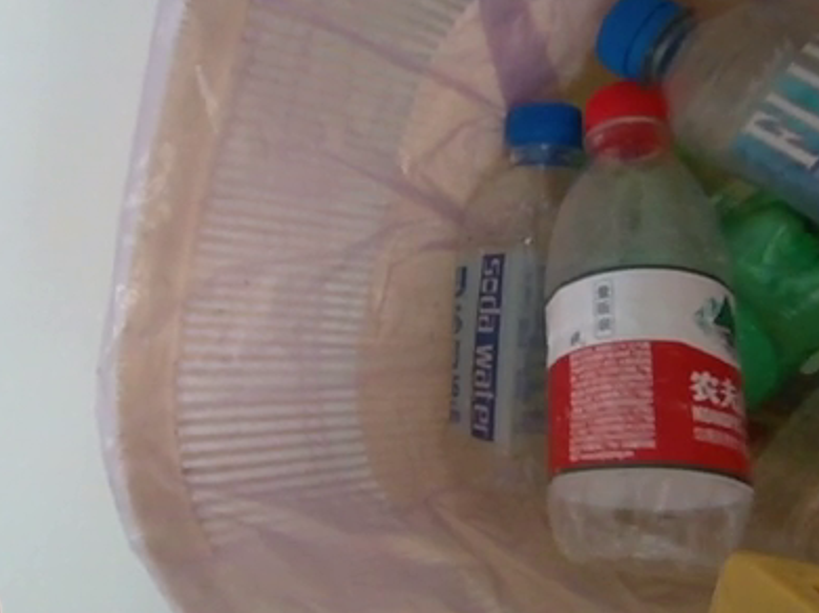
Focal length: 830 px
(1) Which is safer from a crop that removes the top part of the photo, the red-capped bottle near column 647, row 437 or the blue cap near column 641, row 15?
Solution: The red-capped bottle
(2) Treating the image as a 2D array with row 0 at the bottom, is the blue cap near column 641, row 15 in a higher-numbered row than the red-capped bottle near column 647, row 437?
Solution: Yes
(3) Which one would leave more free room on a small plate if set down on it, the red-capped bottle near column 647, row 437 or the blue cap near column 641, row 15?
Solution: The blue cap
